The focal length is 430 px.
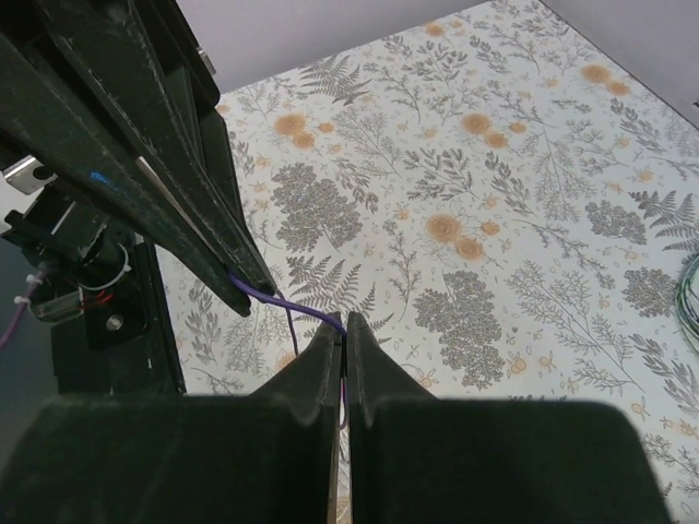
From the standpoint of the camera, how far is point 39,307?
1.692ft

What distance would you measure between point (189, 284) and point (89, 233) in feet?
0.40

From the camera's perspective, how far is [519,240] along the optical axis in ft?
1.63

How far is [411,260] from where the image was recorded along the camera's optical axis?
499 mm

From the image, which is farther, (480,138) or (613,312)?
(480,138)

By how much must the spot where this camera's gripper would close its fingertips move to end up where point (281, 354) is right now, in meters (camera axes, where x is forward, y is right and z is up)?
(0.309, -0.072, -0.074)

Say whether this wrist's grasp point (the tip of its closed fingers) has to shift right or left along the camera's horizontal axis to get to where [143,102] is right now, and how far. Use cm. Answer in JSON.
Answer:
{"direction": "left", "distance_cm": 4.8}

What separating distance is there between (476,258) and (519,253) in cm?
4.9

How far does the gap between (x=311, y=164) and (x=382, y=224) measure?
5.54 inches

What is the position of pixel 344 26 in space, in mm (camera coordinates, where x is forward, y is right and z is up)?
(715, -9, 403)

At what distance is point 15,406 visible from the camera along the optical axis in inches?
18.04

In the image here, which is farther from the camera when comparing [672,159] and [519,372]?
[672,159]

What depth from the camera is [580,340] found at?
43.5 centimetres

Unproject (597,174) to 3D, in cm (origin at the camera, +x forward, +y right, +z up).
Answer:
(53.4, 31.1, 11.6)

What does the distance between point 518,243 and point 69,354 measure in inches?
20.84

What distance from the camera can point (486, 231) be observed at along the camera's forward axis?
20.00 inches

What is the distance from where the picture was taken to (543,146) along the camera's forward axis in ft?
1.85

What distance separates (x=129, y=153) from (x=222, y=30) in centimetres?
65.1

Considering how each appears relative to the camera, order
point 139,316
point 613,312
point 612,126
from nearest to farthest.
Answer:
point 613,312
point 139,316
point 612,126

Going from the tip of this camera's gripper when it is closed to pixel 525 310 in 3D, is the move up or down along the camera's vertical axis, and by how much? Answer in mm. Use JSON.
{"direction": "down", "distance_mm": 28}

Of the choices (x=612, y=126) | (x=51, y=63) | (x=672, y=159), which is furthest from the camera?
(x=612, y=126)

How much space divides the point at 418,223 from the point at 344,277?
0.12 meters

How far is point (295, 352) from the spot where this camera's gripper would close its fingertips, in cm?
32.1

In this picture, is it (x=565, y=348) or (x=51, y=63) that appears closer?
(x=51, y=63)

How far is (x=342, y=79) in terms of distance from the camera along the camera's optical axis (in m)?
0.67

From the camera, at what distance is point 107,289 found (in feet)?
1.66

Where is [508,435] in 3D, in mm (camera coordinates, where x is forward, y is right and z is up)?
(32, 12, -13)
